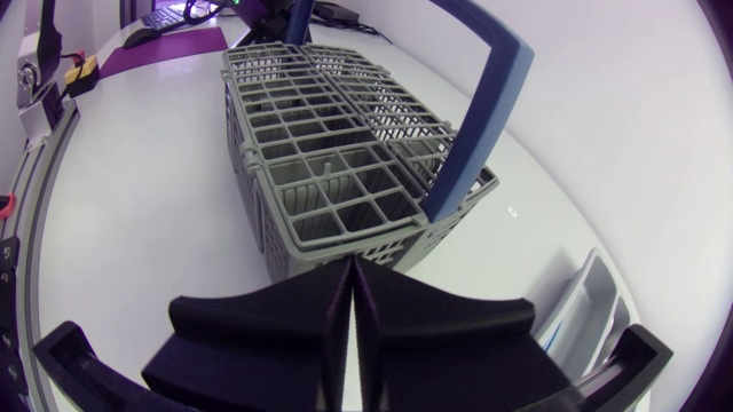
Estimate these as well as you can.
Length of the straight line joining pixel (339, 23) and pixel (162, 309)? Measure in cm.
Roughly 100.0 cm
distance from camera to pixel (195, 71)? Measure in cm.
Roughly 38.6 cm
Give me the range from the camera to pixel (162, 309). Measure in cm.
Roughly 14.8 cm
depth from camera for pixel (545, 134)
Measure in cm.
Roughly 47.7 cm
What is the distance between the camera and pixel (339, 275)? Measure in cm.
Roughly 8.1 cm
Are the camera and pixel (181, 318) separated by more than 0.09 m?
No
